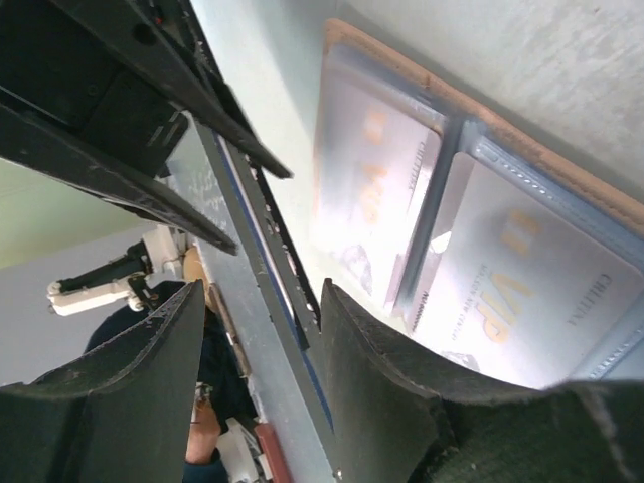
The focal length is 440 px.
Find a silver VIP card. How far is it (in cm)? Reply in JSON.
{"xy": [527, 291], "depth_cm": 11.4}
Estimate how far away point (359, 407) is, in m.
0.090
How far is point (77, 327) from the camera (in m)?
1.910
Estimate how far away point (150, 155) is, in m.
0.226
